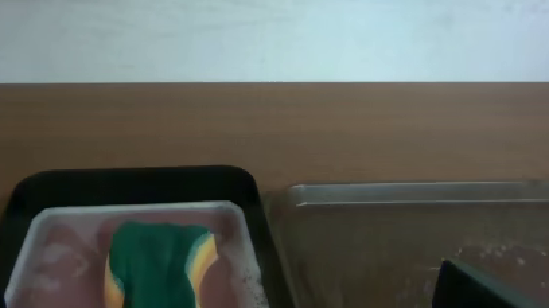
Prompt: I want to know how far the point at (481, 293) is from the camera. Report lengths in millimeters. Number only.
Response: 86

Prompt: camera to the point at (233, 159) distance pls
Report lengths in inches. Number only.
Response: 18.0

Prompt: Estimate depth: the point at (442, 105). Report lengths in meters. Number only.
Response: 0.635

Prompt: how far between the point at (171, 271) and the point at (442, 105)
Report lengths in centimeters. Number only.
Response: 48.6

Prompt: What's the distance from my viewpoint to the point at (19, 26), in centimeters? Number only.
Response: 52.5

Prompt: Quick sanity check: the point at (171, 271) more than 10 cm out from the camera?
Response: yes

